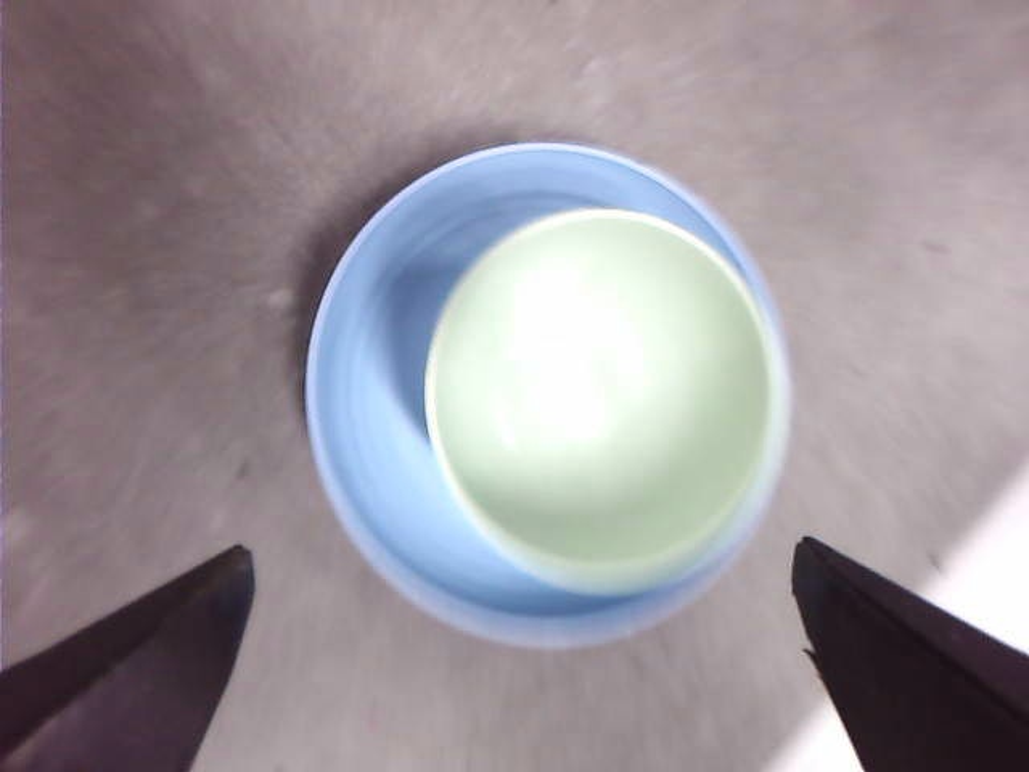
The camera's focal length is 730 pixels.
> The green bowl @ x=602, y=393: how wide? I need it in cm.
Something like 13.4 centimeters.
